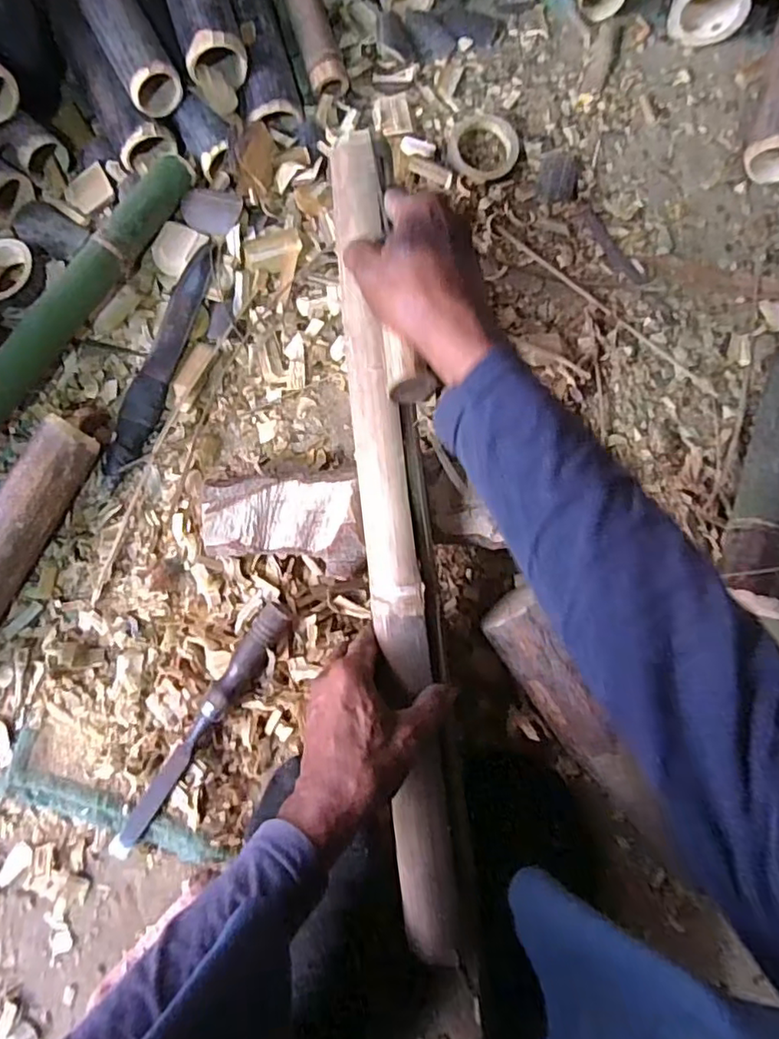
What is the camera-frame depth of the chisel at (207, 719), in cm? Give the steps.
Opposite edges: (283, 606), (121, 858)
Actual size parallel to the image plane: about 25.9 cm
Size in pixels = sqrt((283 - 121)^2 + (858 - 606)^2) = 300 px
Focal length: about 600 px
Distance = focal length * actual size / size in pixels = 600 * 25.9 / 300 = 51.8 cm
